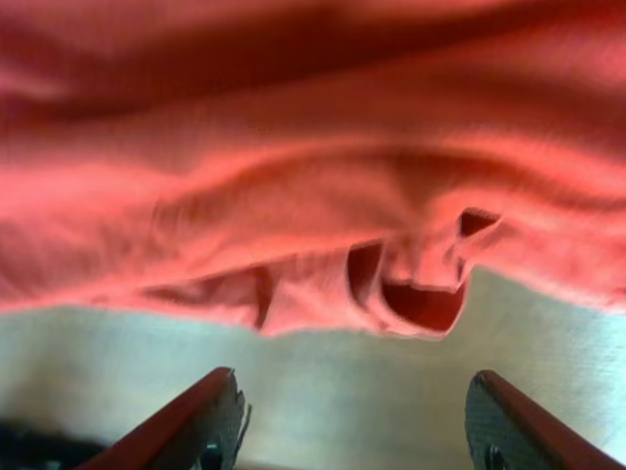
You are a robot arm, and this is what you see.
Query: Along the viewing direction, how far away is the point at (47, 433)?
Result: around 39.8 cm
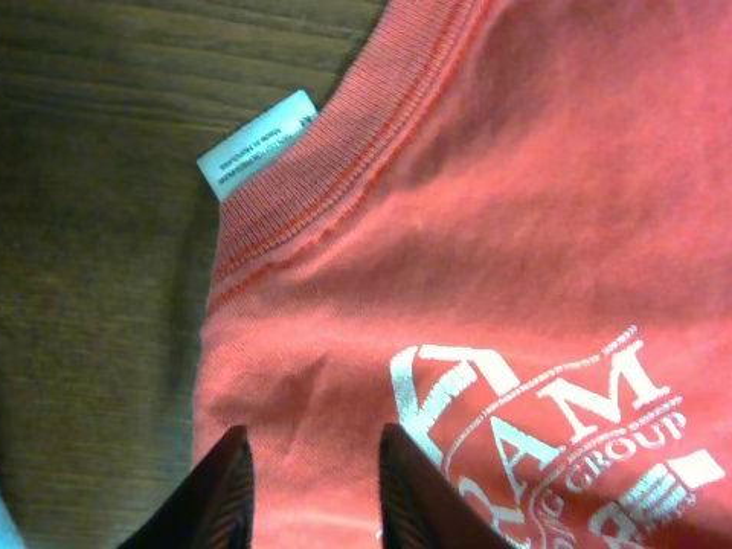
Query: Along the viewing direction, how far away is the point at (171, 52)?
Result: around 12.1 cm
